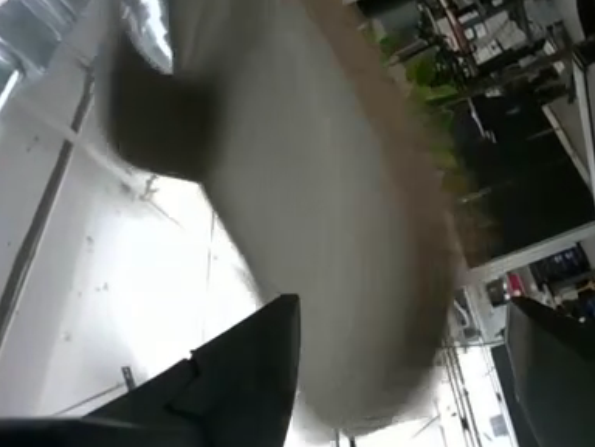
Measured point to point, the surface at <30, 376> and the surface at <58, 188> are 1.0 m apart.
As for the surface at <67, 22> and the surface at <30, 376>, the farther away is the surface at <67, 22>.
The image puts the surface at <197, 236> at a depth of 3.7 m.
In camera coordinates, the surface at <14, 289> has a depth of 2.4 m.
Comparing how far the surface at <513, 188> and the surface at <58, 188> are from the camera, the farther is the surface at <513, 188>.
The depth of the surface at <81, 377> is 2.5 m.
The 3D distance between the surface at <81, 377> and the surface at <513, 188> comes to 4.2 m.
